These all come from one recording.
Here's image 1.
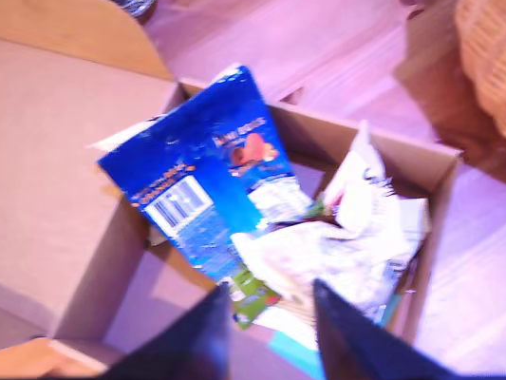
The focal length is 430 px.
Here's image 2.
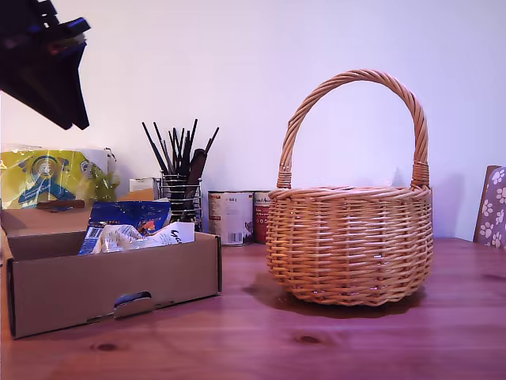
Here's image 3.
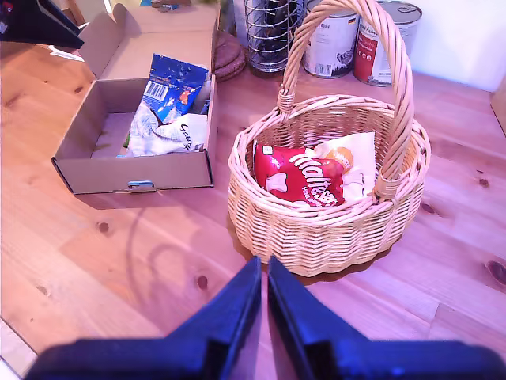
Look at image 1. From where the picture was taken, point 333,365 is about 104 mm away.
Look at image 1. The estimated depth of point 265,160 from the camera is 276 mm.
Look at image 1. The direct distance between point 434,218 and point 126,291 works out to 224 mm.
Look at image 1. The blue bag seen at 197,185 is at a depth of 273 mm.
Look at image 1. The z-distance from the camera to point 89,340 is 291 mm.
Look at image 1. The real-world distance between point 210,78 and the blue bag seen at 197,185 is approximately 151 mm.
